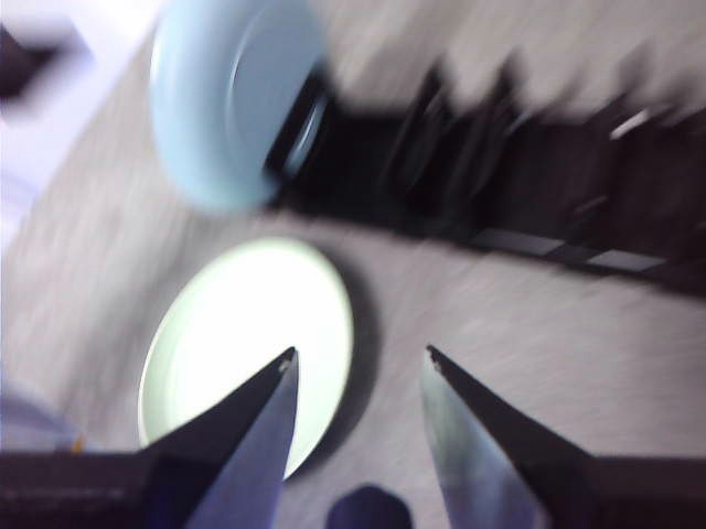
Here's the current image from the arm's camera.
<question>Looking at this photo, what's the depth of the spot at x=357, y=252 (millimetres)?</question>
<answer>Approximately 402 mm</answer>
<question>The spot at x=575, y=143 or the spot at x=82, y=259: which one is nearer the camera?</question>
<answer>The spot at x=575, y=143</answer>
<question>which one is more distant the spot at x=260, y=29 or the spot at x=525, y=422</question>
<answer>The spot at x=260, y=29</answer>
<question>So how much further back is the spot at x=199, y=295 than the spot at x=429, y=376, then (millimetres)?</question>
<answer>Approximately 332 mm</answer>
